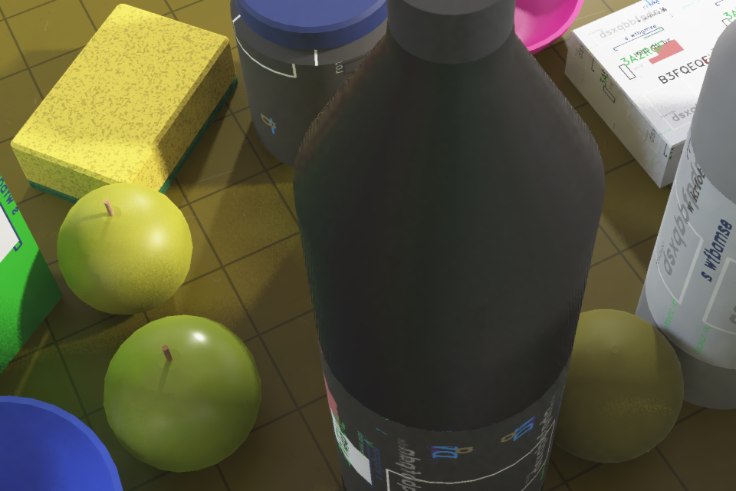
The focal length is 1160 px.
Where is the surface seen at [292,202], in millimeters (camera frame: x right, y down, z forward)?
(-40, -22, 612)

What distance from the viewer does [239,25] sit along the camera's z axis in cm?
55.8

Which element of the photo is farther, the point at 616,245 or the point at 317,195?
the point at 616,245

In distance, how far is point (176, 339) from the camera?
49.8 centimetres

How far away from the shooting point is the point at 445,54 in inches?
10.45

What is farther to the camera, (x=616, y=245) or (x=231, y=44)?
(x=231, y=44)

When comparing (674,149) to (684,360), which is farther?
(674,149)

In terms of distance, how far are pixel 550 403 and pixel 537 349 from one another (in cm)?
5.5

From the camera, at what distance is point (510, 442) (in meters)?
0.389

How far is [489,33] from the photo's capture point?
26.3cm

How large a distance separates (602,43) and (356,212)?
35.3 cm

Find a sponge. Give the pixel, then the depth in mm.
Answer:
(127, 107), 604 mm

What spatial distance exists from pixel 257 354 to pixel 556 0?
10.76 inches

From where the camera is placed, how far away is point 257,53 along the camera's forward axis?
1.811 feet

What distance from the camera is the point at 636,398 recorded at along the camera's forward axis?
476mm

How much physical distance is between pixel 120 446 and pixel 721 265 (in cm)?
28.1

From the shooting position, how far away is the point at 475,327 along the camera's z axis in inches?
12.35

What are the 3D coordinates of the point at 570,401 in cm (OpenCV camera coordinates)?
(8.4, 6.5, 48.3)
